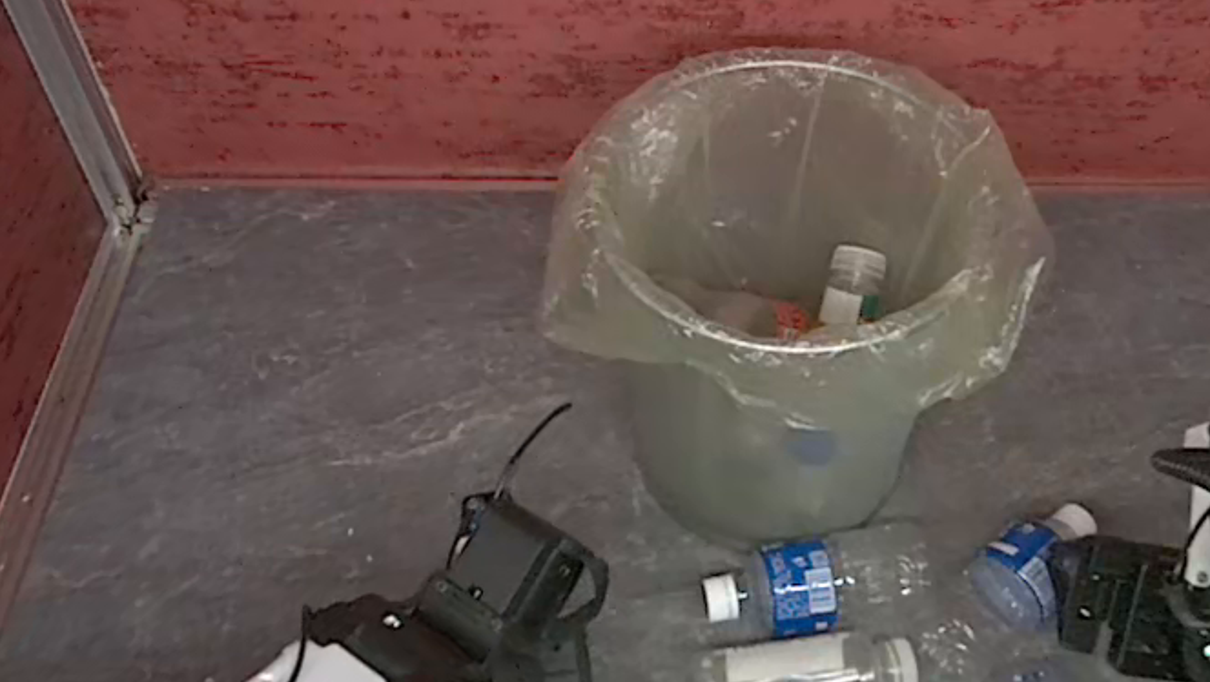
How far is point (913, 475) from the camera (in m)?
1.04
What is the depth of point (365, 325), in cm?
114.1
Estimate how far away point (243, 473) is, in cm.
104.7
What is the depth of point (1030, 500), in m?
1.03
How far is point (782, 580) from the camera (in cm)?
91.6
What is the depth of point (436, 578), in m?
0.69
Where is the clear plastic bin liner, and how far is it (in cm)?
(811, 241), 101.0 cm
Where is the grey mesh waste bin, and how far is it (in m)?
(786, 261), 1.021 m
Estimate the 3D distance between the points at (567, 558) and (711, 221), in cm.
36.4
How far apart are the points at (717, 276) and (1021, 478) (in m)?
0.29
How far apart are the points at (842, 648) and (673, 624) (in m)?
0.12
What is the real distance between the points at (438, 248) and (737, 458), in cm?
42.6
